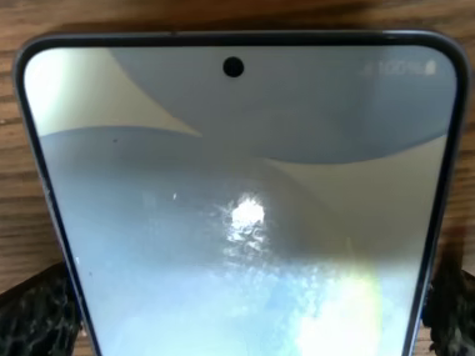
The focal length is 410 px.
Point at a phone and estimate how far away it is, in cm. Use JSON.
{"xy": [244, 150], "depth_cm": 7.5}
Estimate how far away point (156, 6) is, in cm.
6.9
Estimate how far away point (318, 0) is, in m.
0.07
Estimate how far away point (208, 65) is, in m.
0.07
